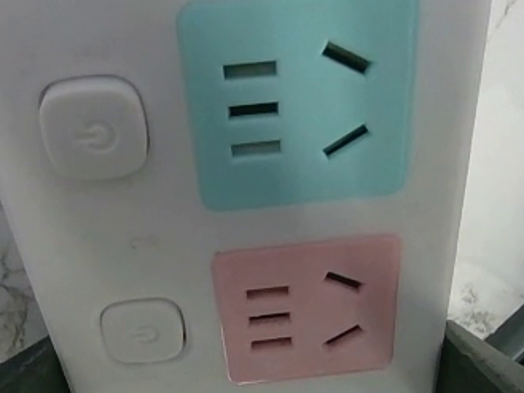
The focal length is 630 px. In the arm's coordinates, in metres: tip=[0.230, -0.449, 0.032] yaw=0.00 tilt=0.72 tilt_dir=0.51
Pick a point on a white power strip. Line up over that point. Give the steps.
White power strip: pixel (269, 112)
Spot straight below the gripper: (255, 335)
Offset right in the image ≈ -0.012 m (measured in the arm's xy plane; from this camera angle, the point appears right of the landing spot)
Offset up in the image ≈ 0.062 m
Image right, in the arm's axes = (cos(yaw), sin(yaw)) = (cos(0.00), sin(0.00)) = (1.000, 0.000)
Image up, in the arm's axes = (-sin(yaw), cos(yaw)) = (0.000, 1.000)
Move = offset right · image right + offset up · image up = -0.012 · (1.000, 0.000) + 0.062 · (0.000, 1.000) = (-0.012, 0.062) m
New position = tip + move = (0.230, -0.449) + (-0.012, 0.062) = (0.218, -0.387) m
Length of the move = √((-0.012)² + 0.062²) = 0.063 m
Lined up already (within 0.02 m)? 0.063 ≥ 0.02, so no
